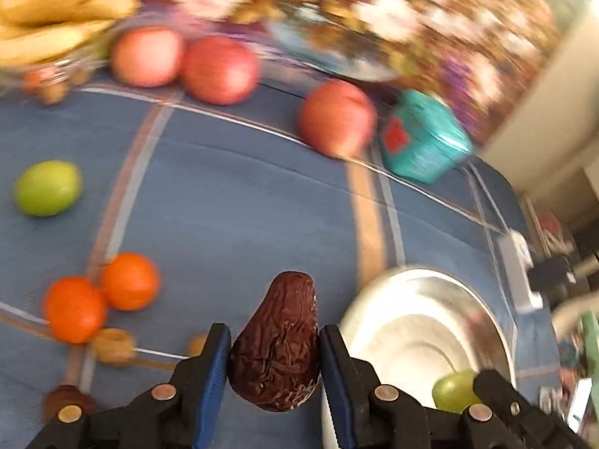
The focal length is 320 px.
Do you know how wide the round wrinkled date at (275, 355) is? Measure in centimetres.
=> 3.0 cm
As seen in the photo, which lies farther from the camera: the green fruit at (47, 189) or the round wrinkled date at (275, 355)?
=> the green fruit
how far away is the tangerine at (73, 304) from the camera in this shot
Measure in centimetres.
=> 15.2 cm
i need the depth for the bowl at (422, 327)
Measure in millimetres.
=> 265 mm
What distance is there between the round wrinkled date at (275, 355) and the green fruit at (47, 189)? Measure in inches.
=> 7.3 in
